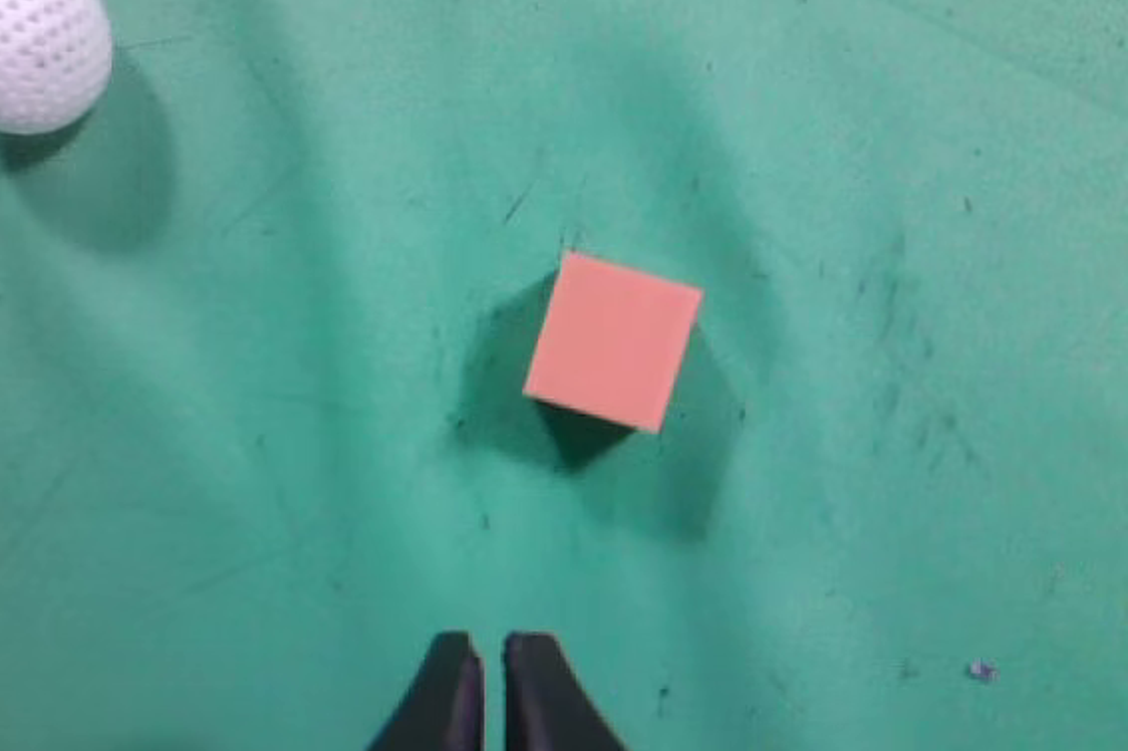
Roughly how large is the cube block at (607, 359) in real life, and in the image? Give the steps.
True span: about 3.2 cm
Opposite edges: (591, 415), (635, 270)
Span in the image = sqrt((635 - 591)^2 + (415 - 270)^2) = 152 px
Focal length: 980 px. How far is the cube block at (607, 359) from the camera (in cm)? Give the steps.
Depth = focal length * true span / span in the image = 980 * 3.2 / 152 = 20.6 cm
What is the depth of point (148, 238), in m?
0.247
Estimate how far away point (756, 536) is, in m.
0.241
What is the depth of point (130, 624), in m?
0.253
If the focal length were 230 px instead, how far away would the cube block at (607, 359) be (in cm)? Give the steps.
Depth = focal length * true span / span in the image = 230 * 3.2 / 152 = 4.8 cm
